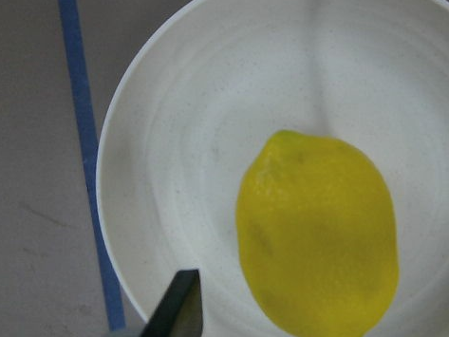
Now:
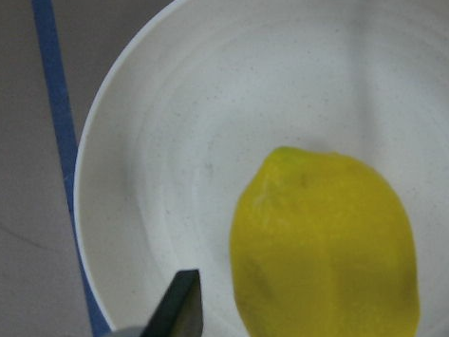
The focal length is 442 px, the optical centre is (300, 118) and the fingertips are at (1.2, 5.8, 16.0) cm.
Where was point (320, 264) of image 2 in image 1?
[315, 227]
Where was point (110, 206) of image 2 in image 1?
[127, 185]
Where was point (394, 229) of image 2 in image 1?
[377, 199]
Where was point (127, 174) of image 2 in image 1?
[142, 156]
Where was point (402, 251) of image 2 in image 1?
[383, 219]
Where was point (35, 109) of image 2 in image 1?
[58, 98]
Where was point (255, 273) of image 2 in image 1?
[258, 235]
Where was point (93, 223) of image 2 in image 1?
[112, 199]
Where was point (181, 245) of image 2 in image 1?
[189, 221]
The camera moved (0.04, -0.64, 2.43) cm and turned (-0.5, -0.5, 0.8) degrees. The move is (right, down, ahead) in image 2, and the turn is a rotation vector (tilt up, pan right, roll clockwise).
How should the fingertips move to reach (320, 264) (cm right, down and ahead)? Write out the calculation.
Same point in image 1: (315, 227)
Lens distortion: small
Without the rotation = (315, 227) rotated by (0.5, 0.5, -0.8) degrees = (320, 223)
Disparity in y = 223 - 264 = -41 px
Pixels from centre = 223 - 118 = 105 px
Depth = (focal length * move down - pixels from centre * move ahead) / disparity = (442 * (-0.64) - 105 * 2.43) / (-41) = (-282.88 - 255.15) / (-41) = -538.03 / (-41) = 13.1 cm
Right of the camera = (x - centre x) * depth / focal length = (320 - 300) * 13.1 / 442 = 0.6 cm
Down from the camera = (y - centre y) * depth / focal length = (264 - 118) * 13.1 / 442 = 4.3 cm
From the fingertips = (right, down, depth) - fingertips = (0.6, 4.3, 13.1) - (1.2, 5.8, 16.0) = (-0.6, -1.5, -2.9) cm
If I closed now, would that point be between the fingertips? maybe
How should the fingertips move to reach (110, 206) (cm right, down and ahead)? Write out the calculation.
Same point in image 1: (127, 185)
Lens distortion: small
Without the rotation = (127, 185) rotated by (0.5, 0.5, -0.8) degrees = (133, 183)
Disparity in x = 133 - 110 = 23 px
Pixels from centre = 133 - 300 = -167 px
Depth = (focal length * move right - pixels from centre * move ahead) / disparity = (442 * 0.04 - (-167) * 2.43) / 23 = (17.68 - (-405.81)) / 23 = 423.49 / 23 = 18.4 cm
Right of the camera = (x - centre x) * depth / focal length = (110 - 300) * 18.4 / 442 = -7.9 cm
Down from the camera = (y - centre y) * depth / focal length = (206 - 118) * 18.4 / 442 = 3.7 cm
From the fingertips = (right, down, depth) - fingertips = (-7.9, 3.7, 18.4) - (1.2, 5.8, 16.0) = (-9.1, -2.1, 2.4) cm
If I closed now, would that point be between the fingertips? no
